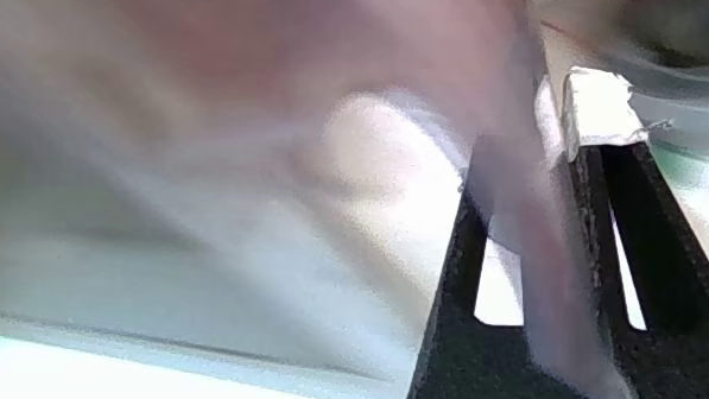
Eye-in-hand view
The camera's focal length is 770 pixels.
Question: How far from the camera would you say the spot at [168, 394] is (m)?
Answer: 0.844

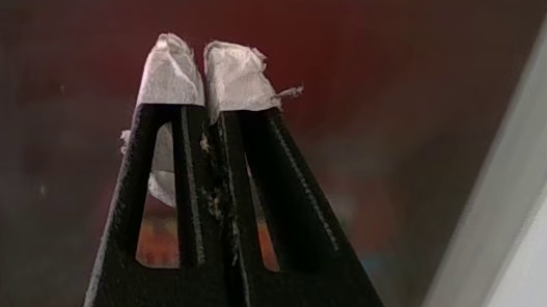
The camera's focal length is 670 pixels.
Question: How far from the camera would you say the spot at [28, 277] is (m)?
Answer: 0.815

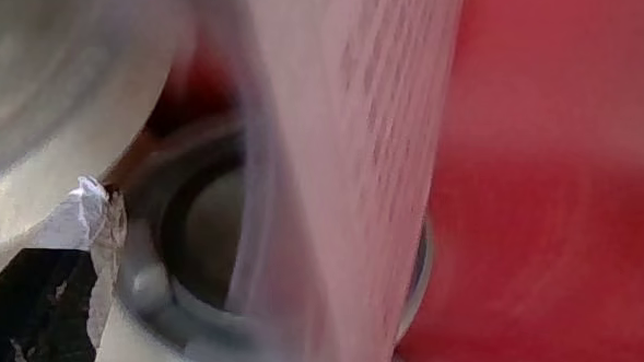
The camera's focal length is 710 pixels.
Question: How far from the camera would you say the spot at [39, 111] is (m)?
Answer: 0.132

